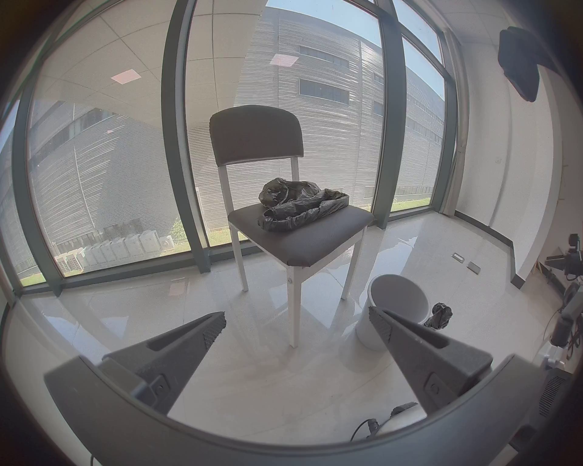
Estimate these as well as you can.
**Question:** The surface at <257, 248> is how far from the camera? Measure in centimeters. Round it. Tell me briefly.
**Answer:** About 102 cm.

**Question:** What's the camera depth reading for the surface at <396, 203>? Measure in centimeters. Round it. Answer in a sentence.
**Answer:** That's 153 cm.

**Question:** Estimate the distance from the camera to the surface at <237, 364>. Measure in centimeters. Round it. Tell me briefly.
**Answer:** Depth: 44 cm.

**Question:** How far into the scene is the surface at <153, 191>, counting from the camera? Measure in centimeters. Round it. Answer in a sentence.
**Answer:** It's roughly 68 cm from the lens.

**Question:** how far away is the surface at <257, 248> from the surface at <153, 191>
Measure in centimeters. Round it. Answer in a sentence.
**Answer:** They're about 72 cm apart.

